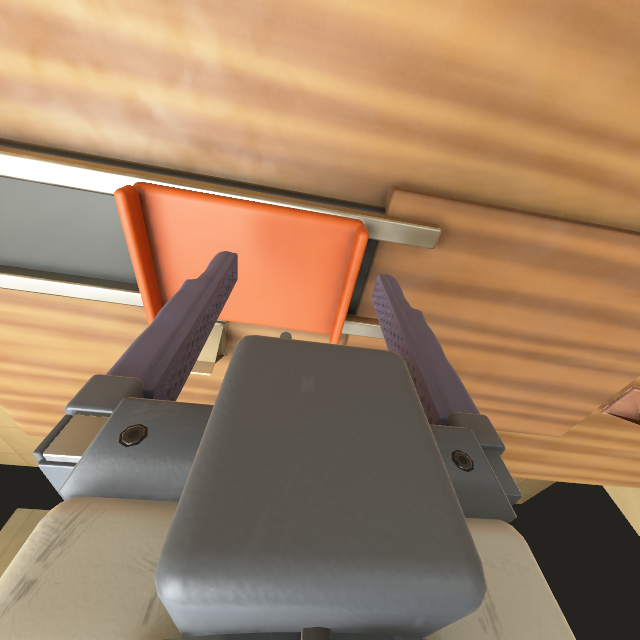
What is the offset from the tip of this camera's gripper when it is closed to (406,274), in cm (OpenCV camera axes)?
(7.7, -1.1, 6.0)

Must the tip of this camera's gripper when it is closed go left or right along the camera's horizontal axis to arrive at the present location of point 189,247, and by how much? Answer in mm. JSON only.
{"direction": "left", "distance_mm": 83}

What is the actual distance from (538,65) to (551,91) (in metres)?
0.018

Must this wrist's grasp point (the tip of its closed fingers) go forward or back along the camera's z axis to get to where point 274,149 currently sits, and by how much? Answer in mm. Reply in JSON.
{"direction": "forward", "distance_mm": 21}

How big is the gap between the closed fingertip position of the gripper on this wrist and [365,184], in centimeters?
8.8

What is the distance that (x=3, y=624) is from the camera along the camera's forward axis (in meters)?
0.033

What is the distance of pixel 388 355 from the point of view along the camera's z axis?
2.02 inches

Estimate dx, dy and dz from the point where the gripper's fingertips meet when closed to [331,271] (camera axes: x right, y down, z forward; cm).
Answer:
(1.6, -1.0, 3.9)

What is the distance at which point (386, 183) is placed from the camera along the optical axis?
20.0cm

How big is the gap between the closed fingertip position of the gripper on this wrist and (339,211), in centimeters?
5.5

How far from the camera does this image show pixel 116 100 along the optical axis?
17.2cm

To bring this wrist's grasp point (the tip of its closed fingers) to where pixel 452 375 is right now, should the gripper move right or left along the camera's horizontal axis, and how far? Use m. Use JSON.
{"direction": "right", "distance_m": 0.054}

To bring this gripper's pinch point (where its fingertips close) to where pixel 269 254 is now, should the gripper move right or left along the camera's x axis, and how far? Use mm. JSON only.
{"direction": "left", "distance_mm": 28}

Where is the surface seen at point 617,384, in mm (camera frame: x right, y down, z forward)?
(326, 71, 309)

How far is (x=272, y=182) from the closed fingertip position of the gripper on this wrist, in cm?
8.4

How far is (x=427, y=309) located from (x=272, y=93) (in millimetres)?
194

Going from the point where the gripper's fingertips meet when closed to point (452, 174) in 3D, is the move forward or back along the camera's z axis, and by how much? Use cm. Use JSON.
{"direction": "forward", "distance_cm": 3.0}

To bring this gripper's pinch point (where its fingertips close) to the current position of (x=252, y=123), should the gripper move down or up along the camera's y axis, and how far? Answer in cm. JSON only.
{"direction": "up", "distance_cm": 9.9}

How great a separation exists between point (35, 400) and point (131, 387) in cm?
43.4

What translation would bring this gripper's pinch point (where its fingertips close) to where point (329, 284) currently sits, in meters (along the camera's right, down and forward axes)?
(0.014, -0.001, 0.046)
